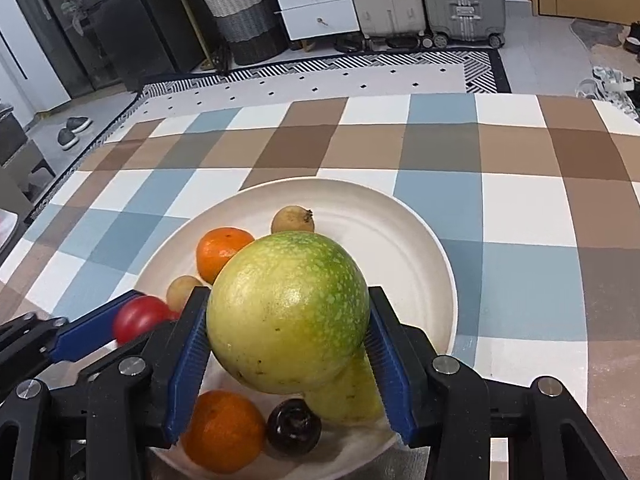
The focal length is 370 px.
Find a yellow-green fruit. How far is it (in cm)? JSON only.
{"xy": [288, 306], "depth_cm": 8.7}
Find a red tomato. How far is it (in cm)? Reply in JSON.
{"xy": [139, 314], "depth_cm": 15.0}
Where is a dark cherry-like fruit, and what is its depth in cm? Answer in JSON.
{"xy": [294, 427], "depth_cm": 13.0}
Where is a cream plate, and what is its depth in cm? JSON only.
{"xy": [390, 242], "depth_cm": 20.2}
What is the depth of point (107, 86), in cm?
225.8
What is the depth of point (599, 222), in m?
0.166
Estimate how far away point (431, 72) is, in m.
1.198
